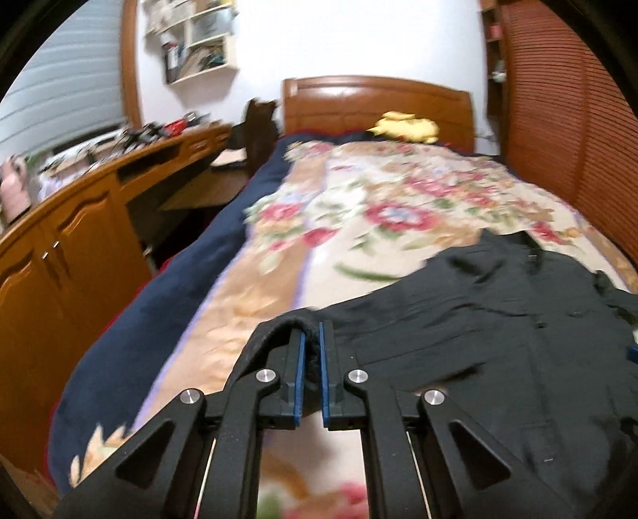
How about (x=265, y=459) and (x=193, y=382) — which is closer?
(x=265, y=459)

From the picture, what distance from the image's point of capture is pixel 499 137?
3.852 feet

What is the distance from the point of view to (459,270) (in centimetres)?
35.0

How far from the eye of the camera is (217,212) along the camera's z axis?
3.019ft

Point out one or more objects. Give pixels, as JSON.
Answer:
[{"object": "slatted wooden wardrobe", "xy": [570, 140]}]

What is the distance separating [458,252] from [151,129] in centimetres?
149.5

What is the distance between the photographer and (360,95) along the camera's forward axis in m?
1.33

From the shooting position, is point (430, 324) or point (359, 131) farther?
point (359, 131)

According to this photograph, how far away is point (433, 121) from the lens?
1352 mm

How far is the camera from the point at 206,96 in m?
1.42

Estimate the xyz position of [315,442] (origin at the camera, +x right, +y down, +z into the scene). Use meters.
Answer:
(0.004, 0.167, 0.195)

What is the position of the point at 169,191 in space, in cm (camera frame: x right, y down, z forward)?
(-71.6, -38.8, 105.6)

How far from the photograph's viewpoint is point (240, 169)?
3.985 ft

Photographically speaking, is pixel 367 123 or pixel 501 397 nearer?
pixel 501 397

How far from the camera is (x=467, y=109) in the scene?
1.28 m

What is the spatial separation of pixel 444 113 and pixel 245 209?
1620 mm

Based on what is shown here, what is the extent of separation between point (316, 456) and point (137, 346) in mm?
280

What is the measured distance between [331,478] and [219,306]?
28.6 centimetres
